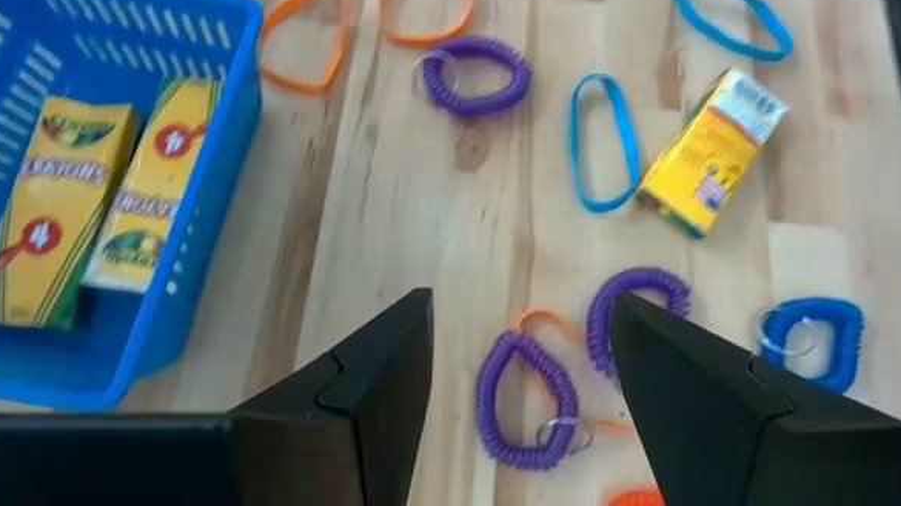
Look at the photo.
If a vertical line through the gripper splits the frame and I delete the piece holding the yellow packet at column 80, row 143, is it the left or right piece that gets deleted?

Left

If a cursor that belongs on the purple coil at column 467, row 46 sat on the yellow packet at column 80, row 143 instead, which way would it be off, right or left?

Left

